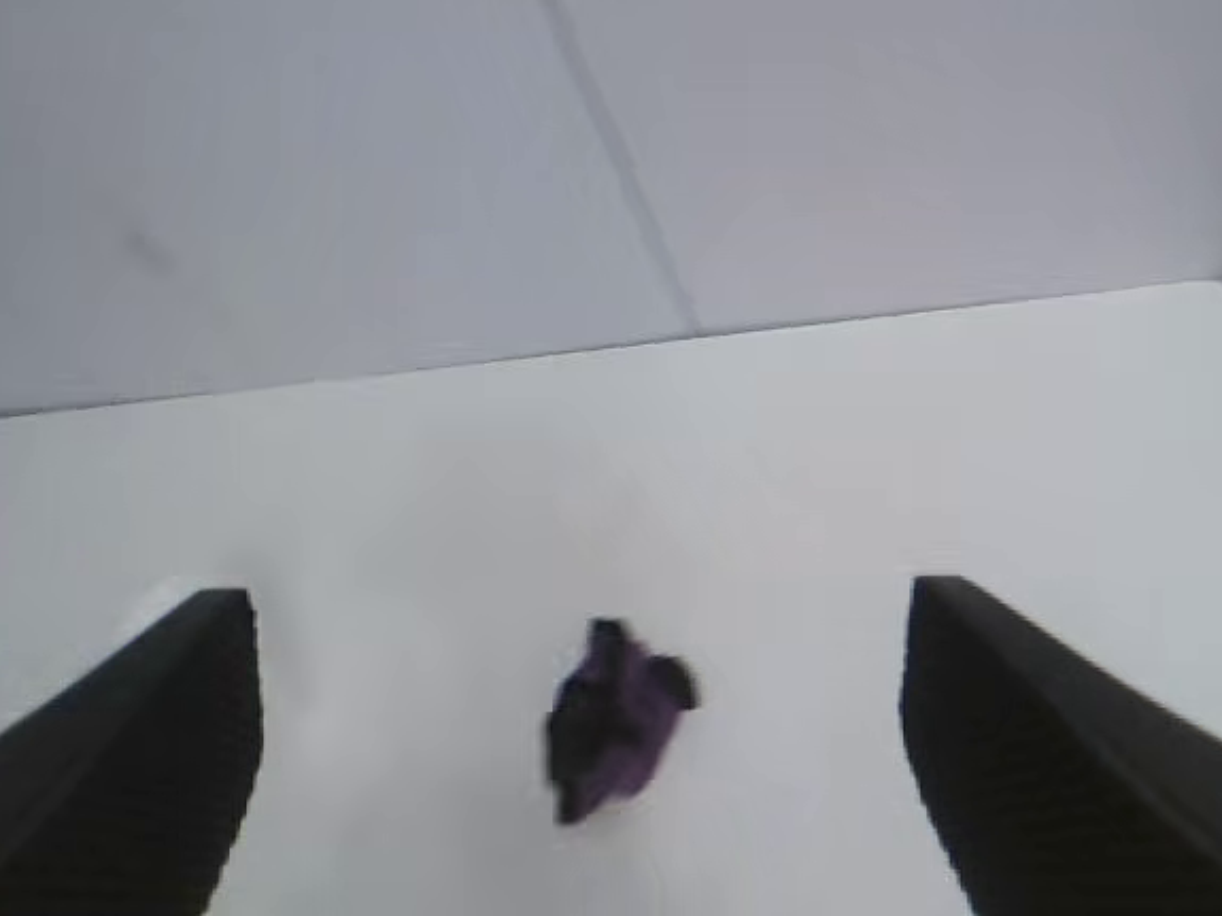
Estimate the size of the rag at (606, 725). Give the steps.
Physical size ≈ 10.6 cm
Edges: (554, 813), (652, 650)
Size in the image = √((652 − 554)² + (813 − 650)²) = 190 px
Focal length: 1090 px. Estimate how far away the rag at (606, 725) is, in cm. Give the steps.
Depth = focal length × physical size / size in the image = 1090 × 10.6 / 190 = 60.8 cm
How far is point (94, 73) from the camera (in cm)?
69.5
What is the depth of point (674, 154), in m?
0.688
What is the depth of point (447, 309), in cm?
84.1
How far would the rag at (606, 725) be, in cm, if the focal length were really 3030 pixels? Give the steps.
Depth = focal length × physical size / size in the image = 3030 × 10.6 / 190 = 169.0 cm
